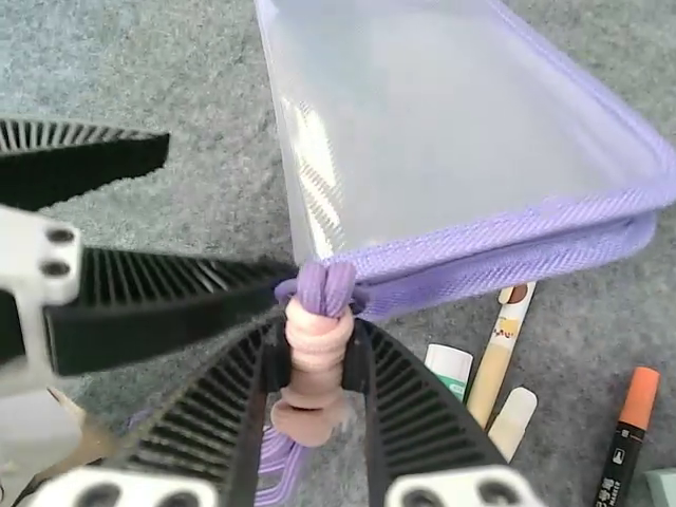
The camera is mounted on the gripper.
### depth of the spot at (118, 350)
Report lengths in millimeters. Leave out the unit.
113

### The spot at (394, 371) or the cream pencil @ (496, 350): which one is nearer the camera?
spot at (394, 371)

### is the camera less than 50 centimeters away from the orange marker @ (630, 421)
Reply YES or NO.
YES

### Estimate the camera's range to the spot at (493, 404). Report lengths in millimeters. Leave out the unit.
213

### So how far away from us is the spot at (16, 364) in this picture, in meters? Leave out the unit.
0.114

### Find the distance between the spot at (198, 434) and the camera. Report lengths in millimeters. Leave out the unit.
86

